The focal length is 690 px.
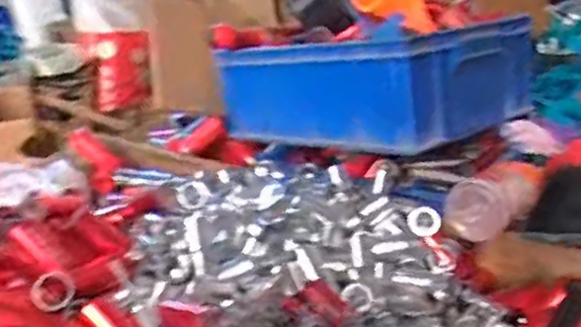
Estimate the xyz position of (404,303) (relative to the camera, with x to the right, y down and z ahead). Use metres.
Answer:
(0.117, 0.144, 0.709)

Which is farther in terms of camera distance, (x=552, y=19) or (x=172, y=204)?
(x=552, y=19)

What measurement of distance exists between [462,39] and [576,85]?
54.0 centimetres

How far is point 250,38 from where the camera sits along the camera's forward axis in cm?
108.5

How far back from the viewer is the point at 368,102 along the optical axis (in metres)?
0.924

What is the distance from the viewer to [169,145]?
1207 mm

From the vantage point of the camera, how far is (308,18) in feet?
3.227

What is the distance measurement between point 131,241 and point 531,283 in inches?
17.53

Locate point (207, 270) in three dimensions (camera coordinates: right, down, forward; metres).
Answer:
(-0.084, 0.107, 0.700)

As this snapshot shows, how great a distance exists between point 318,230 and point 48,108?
6.542 feet

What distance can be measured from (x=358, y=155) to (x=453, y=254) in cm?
25.2

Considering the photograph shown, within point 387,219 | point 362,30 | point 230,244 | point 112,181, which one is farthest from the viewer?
point 112,181

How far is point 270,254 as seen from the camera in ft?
2.365

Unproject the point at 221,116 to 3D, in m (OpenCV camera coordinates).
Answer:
(-0.112, -0.078, 1.132)

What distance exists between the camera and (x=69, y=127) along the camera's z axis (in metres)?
2.580

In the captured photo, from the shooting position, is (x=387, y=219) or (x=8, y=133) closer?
(x=387, y=219)

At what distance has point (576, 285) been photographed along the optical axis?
704 mm

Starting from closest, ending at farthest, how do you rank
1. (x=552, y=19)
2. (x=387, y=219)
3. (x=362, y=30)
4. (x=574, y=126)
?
(x=387, y=219) < (x=362, y=30) < (x=574, y=126) < (x=552, y=19)

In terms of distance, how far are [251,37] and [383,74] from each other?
11.44 inches

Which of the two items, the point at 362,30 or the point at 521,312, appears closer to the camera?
the point at 521,312

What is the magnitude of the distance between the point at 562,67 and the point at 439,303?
0.881 metres

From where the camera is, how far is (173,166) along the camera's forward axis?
114.7 centimetres

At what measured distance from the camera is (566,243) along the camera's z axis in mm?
738
